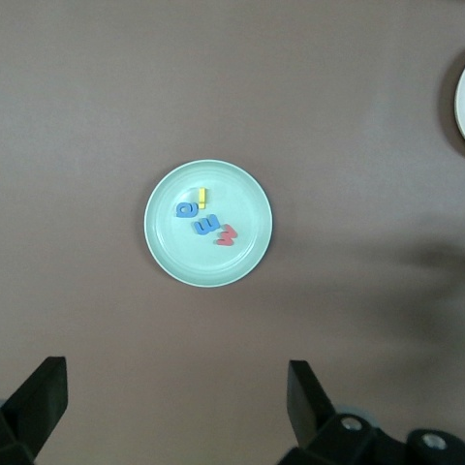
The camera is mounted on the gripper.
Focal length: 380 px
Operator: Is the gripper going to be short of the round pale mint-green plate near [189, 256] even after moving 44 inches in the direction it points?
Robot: No
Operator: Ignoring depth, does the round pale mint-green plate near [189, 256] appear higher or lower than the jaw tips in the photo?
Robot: Higher
